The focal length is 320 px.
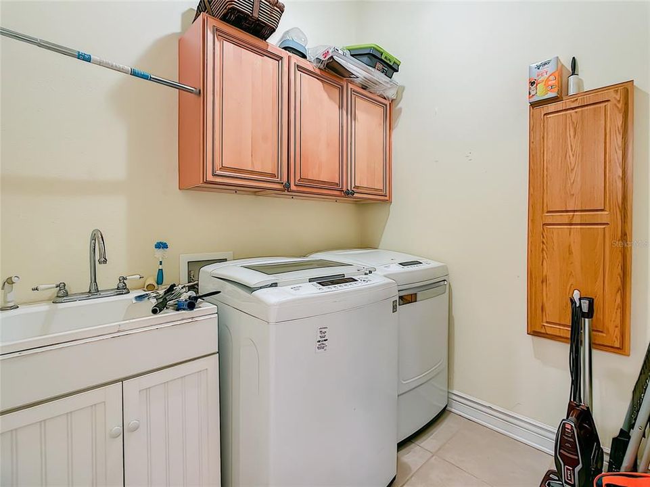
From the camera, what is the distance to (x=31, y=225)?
1.30 meters

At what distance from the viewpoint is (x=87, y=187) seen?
141cm

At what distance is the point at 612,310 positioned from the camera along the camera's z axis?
4.77 ft

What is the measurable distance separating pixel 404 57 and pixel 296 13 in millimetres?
798

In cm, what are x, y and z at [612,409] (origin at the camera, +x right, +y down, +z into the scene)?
(135, 78, 151)

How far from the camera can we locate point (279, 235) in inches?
83.7

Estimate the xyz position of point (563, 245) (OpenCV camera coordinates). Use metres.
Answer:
(1.18, 0.01, 1.59)

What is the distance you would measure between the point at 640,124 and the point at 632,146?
10 cm

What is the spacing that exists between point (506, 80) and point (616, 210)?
905 mm

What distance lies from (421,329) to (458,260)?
0.54 meters

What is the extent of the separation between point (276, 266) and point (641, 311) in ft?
5.42

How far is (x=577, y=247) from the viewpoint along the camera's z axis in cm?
155

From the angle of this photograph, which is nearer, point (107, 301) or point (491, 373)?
point (107, 301)

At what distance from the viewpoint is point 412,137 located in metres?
2.25

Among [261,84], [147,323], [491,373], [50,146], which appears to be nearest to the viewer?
[147,323]

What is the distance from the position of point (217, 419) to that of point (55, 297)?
0.85 m

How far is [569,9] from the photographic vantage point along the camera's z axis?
160 centimetres

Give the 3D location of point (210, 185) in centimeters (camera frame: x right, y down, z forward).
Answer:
(-55, -28, 155)

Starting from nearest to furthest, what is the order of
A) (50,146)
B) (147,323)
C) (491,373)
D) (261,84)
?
1. (147,323)
2. (50,146)
3. (261,84)
4. (491,373)

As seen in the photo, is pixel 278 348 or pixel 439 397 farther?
pixel 439 397

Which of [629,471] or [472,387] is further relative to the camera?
[472,387]

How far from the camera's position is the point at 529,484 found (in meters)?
1.48

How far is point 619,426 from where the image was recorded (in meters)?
1.50
